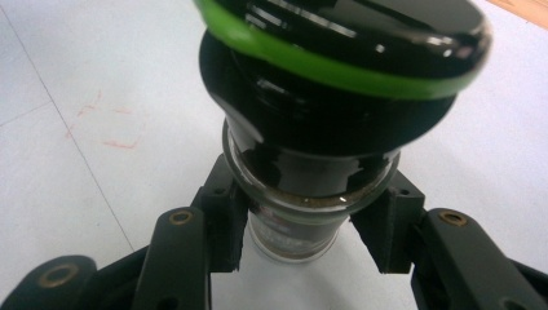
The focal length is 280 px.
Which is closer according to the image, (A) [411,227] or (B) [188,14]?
(A) [411,227]

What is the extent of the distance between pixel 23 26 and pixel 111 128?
12.6 centimetres

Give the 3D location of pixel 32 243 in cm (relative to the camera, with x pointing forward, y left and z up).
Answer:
(13.0, 11.2, -4.1)

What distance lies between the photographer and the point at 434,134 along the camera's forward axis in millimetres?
157

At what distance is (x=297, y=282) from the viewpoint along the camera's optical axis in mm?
121

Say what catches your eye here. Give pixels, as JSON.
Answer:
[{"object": "glass bottle", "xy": [294, 237]}, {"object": "green ring", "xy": [322, 67]}]

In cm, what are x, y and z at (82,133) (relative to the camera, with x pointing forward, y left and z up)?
(15.9, 10.9, 1.2)

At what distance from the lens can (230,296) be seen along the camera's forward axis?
0.390 feet

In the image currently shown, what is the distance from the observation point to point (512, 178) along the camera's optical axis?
14.4 centimetres

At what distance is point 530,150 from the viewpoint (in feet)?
0.50

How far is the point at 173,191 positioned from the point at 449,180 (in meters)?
0.14

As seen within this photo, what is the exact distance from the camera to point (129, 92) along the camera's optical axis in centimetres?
17.3

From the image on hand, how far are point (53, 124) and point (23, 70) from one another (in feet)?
0.18

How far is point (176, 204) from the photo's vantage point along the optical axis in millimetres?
138

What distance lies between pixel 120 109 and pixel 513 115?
232 millimetres

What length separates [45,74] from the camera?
0.18m

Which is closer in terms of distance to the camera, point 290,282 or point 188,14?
point 290,282

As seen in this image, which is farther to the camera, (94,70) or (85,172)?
(94,70)
